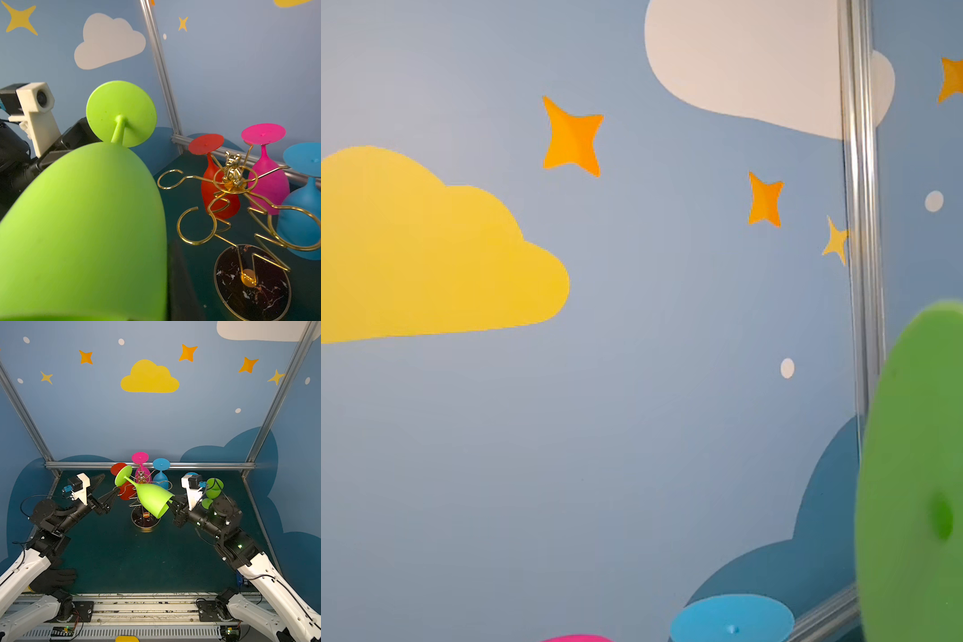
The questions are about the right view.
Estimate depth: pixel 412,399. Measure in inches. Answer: Around 20.6in.
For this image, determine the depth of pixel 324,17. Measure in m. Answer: 0.513m or so.
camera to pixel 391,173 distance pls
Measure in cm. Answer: Estimated at 52.8cm.
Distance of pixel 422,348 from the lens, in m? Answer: About 0.530m from the camera.
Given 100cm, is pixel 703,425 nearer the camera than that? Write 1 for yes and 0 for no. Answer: 1
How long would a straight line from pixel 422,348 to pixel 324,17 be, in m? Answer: approx 0.217m
